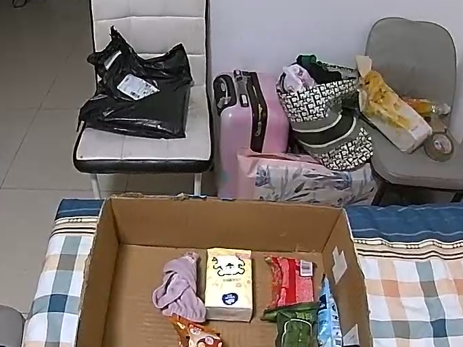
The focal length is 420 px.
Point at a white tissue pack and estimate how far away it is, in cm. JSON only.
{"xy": [229, 284], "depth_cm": 55.7}
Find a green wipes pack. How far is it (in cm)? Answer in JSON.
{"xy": [294, 343], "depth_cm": 49.0}
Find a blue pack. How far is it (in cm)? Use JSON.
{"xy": [329, 319], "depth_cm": 53.2}
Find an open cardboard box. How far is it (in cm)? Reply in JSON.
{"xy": [100, 291], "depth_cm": 54.7}
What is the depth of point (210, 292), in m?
0.554
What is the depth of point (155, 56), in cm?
137.3
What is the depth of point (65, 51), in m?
2.621
